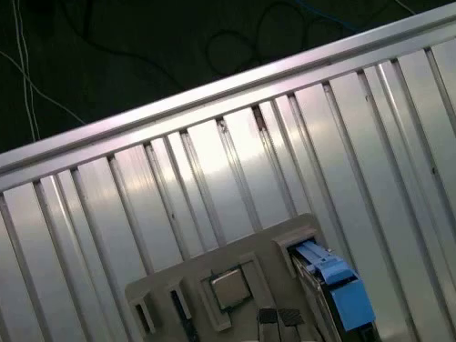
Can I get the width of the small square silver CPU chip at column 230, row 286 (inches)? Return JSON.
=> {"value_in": 1.2}
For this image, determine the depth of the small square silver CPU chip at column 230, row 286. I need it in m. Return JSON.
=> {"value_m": 0.357}
